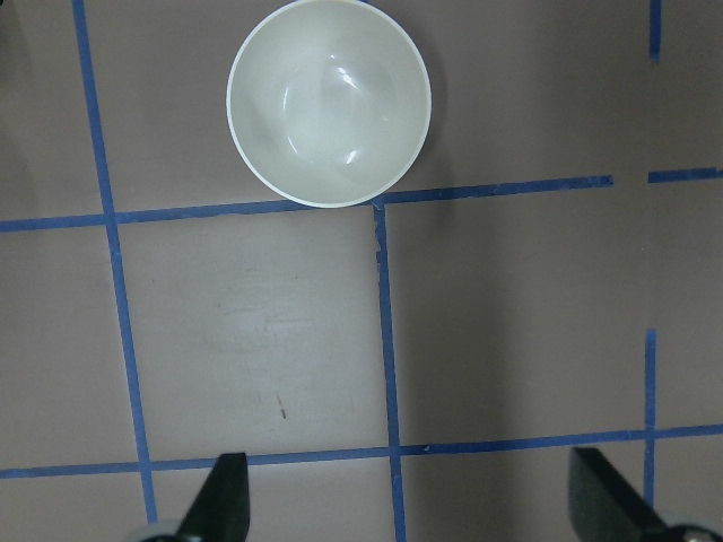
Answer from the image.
How far must the jaws travel forward to reach the level of the bowl at (330, 95)?
309 millimetres
how far sideways is the bowl at (330, 95) from the tool tip
44 millimetres to the left
From the end effector's own viewpoint, up or down to point at the bowl at (330, 95)?
up
